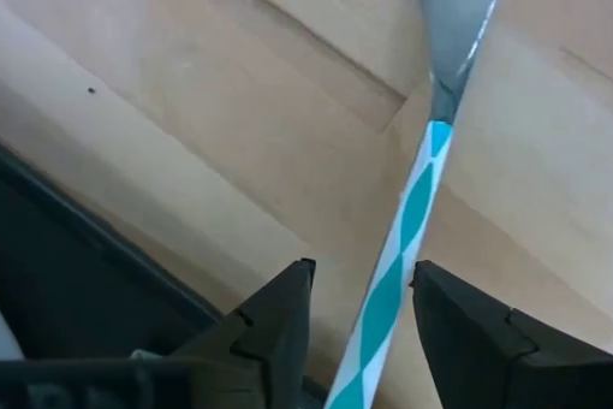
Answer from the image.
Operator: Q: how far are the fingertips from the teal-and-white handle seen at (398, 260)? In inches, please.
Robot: 0.5
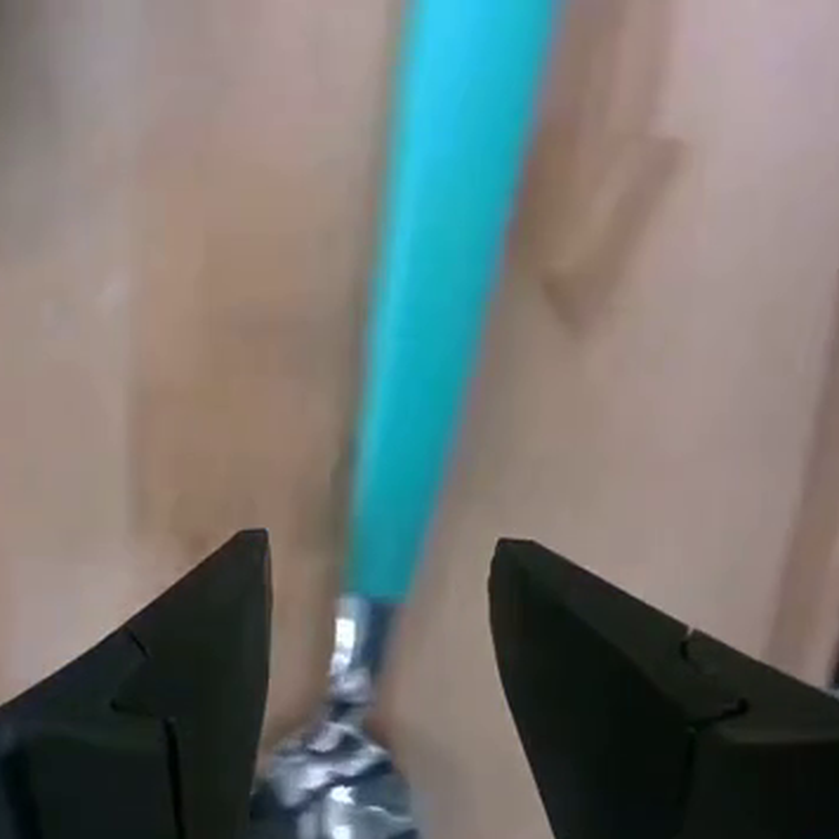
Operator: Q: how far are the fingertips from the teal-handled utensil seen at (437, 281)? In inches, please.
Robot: 1.6
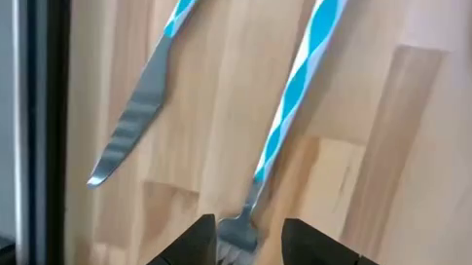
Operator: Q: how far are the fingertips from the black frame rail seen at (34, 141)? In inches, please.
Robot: 6.6
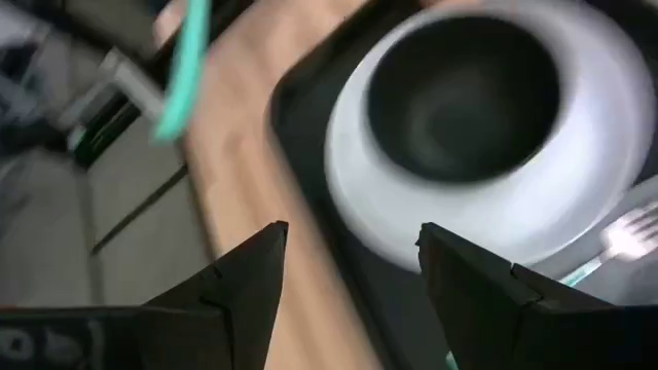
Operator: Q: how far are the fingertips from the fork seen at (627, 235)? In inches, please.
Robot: 9.8
